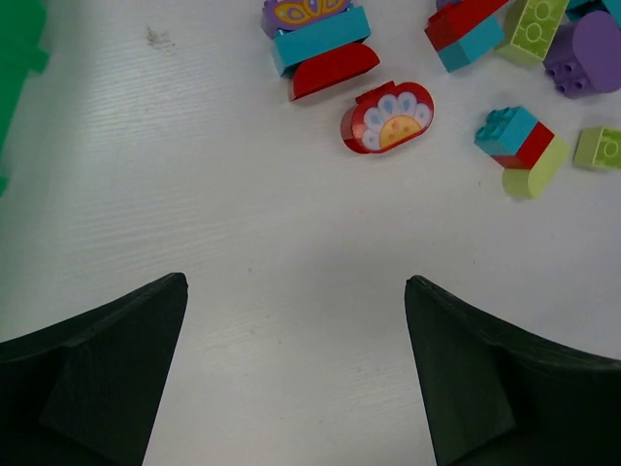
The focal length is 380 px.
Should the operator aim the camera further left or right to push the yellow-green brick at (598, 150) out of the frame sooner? left
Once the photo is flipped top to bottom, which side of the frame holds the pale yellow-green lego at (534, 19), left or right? right
